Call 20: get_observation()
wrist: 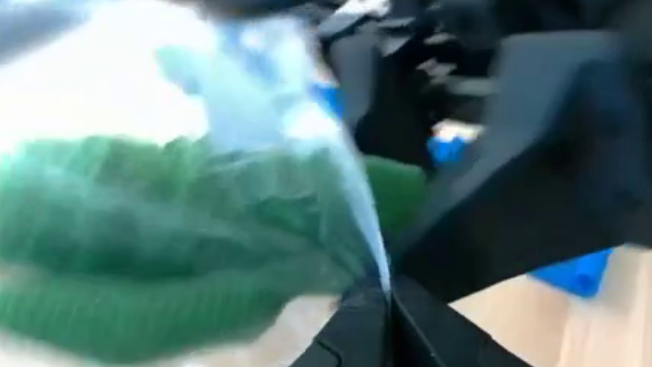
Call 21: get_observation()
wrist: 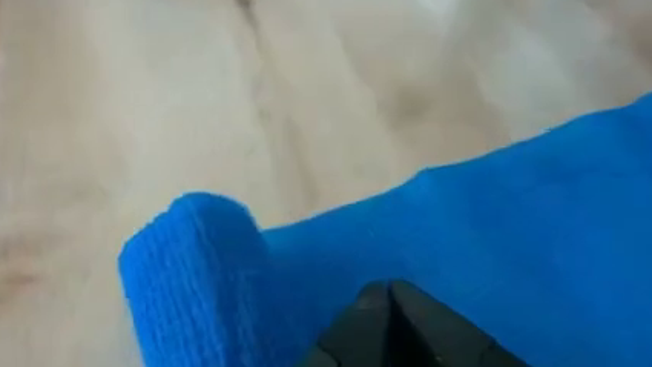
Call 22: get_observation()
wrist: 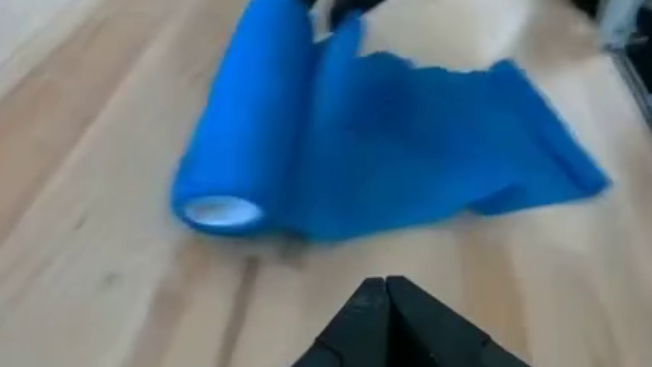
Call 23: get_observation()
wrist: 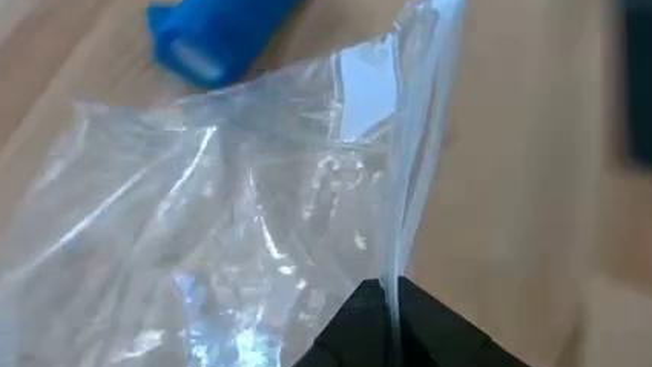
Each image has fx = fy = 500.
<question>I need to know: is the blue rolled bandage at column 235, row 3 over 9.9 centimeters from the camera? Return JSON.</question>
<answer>{"estimate": true}</answer>
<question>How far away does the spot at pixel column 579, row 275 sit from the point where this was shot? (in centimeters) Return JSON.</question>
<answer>{"estimate_cm": 23.4}</answer>
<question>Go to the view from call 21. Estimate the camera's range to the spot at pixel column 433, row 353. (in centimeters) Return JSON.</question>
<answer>{"estimate_cm": 6.8}</answer>
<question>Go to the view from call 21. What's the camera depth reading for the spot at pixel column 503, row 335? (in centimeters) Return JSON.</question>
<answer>{"estimate_cm": 12.2}</answer>
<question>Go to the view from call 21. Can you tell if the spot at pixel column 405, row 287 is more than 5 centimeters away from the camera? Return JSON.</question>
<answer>{"estimate": true}</answer>
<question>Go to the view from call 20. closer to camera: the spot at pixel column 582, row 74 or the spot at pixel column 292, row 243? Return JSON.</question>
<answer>{"estimate": "spot at pixel column 582, row 74"}</answer>
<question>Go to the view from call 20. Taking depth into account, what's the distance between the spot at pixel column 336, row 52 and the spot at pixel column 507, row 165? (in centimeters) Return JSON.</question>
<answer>{"estimate_cm": 8.0}</answer>
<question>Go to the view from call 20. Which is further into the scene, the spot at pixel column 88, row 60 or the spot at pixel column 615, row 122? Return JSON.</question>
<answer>{"estimate": "spot at pixel column 88, row 60"}</answer>
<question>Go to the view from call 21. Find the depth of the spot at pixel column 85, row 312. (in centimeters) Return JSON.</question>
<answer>{"estimate_cm": 11.7}</answer>
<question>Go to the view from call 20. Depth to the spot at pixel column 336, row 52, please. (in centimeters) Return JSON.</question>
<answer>{"estimate_cm": 16.7}</answer>
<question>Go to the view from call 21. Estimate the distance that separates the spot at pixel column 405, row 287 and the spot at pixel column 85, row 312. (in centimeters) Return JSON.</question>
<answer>{"estimate_cm": 7.6}</answer>
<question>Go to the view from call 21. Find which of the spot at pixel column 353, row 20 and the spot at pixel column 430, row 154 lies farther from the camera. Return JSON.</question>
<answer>{"estimate": "spot at pixel column 353, row 20"}</answer>
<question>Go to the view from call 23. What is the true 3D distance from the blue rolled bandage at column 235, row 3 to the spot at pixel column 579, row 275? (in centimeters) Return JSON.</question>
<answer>{"estimate_cm": 20.3}</answer>
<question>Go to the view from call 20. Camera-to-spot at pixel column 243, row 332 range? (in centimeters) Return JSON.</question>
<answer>{"estimate_cm": 11.4}</answer>
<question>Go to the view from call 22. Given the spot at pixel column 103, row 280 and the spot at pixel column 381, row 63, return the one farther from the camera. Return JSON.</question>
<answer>{"estimate": "spot at pixel column 381, row 63"}</answer>
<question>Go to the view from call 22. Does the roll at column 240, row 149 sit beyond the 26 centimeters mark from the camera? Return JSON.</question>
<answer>{"estimate": false}</answer>
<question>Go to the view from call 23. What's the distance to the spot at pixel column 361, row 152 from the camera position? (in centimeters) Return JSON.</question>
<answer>{"estimate_cm": 23.4}</answer>
